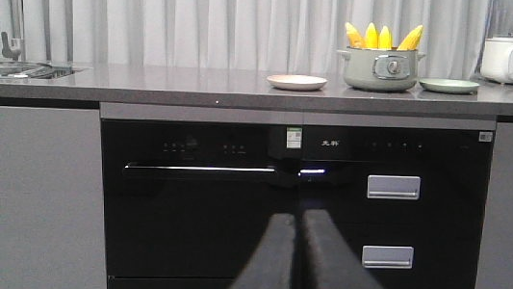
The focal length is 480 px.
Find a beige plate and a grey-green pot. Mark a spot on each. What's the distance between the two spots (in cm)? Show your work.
Beige plate: at (297, 82), depth ≈ 158.4 cm
Grey-green pot: at (381, 70), depth ≈ 145.7 cm
Gap across the image ≈ 25.6 cm
Depth gap = 158.4 - 145.7 = 12.7 cm
Straight-line distance = √(gap across the image² + depth gap²) = √(25.6² + 12.7²) = 28.6 cm
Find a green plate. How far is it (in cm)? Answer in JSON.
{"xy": [448, 86], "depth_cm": 152.2}
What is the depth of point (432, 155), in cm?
144.8
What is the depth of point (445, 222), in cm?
149.9
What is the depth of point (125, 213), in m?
1.413
